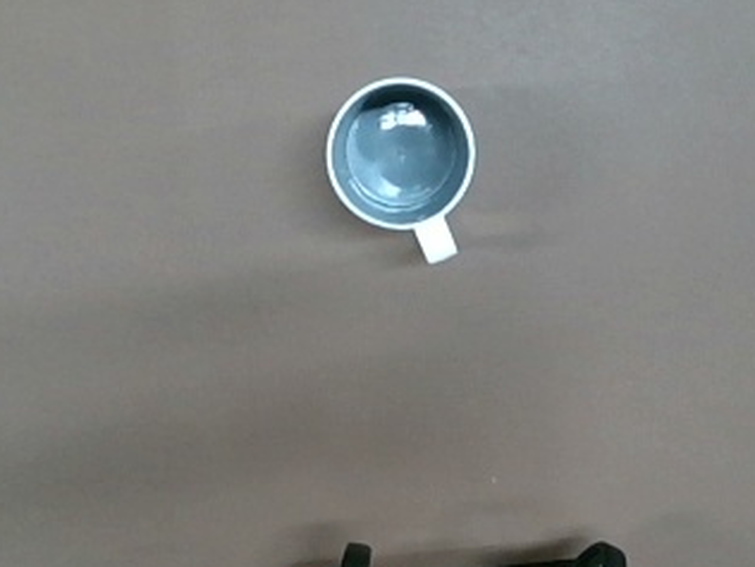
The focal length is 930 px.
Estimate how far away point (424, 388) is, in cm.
62.8
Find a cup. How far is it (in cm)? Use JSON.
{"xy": [400, 159], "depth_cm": 59.2}
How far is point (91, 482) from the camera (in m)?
0.648
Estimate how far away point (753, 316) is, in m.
0.612
